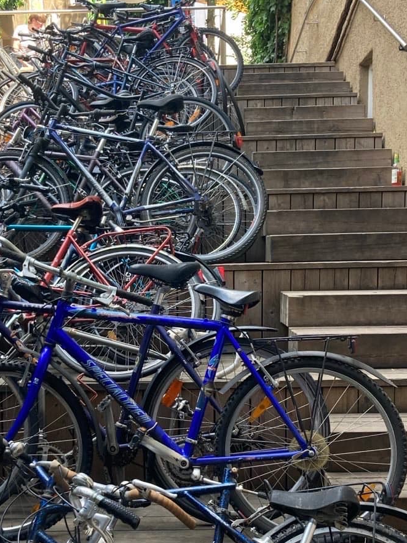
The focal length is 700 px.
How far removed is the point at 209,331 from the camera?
112 inches

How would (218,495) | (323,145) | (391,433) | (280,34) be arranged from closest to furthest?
(218,495) → (391,433) → (323,145) → (280,34)

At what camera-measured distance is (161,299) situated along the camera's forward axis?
3.19 metres

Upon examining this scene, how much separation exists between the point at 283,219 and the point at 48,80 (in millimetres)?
2500

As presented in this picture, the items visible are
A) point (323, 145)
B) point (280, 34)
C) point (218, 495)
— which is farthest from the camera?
point (280, 34)

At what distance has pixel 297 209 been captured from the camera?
17.5 ft

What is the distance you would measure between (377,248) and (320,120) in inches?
100

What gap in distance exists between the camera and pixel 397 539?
223 centimetres

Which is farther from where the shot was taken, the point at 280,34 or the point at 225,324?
the point at 280,34

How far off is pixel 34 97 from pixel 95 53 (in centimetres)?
229

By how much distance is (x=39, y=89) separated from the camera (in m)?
4.91

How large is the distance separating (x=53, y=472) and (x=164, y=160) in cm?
283

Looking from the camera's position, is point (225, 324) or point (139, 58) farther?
point (139, 58)

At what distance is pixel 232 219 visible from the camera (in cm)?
476

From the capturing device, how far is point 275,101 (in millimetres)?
7644

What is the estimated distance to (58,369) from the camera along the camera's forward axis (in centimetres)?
278

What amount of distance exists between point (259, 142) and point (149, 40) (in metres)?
1.71

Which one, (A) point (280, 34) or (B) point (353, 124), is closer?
(B) point (353, 124)

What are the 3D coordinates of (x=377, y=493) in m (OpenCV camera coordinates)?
(0.59, 0.76, 2.37)

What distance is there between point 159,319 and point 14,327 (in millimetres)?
608

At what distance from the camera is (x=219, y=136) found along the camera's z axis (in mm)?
5726

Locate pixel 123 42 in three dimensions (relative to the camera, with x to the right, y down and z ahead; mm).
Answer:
(-785, -2217, 6973)

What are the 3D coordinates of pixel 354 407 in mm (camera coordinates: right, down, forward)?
(682, 618, 3189)
